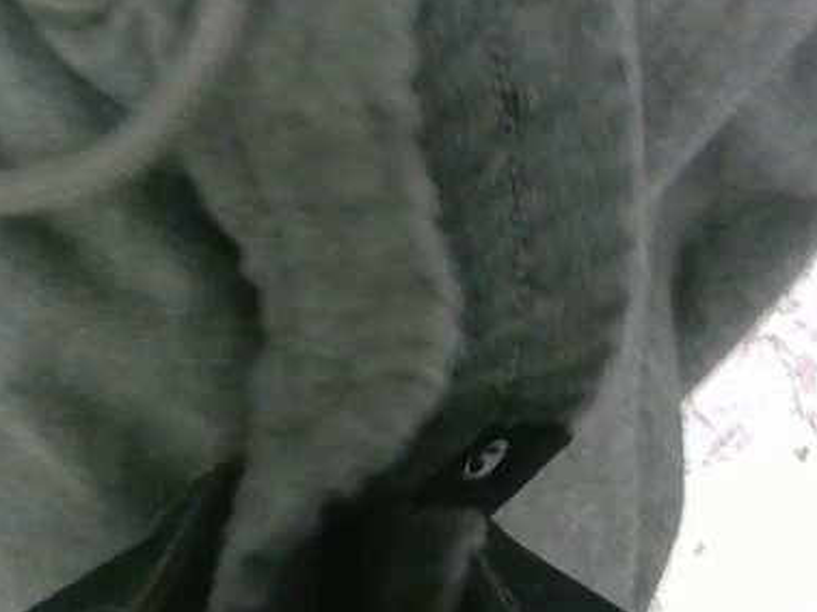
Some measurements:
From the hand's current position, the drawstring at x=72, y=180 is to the left.
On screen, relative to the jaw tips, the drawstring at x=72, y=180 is higher.
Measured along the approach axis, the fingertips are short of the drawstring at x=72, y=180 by 1 in.
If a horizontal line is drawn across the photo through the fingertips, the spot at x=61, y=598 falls below it.
